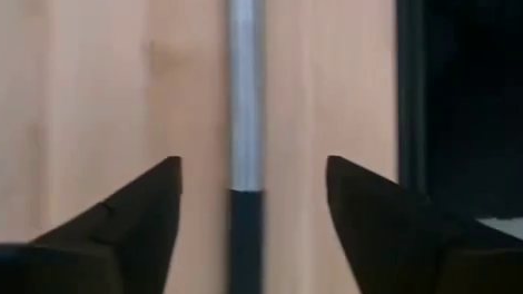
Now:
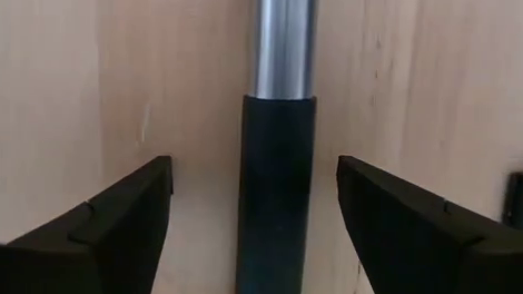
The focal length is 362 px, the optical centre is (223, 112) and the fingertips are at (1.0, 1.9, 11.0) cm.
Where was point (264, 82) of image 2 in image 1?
[237, 177]
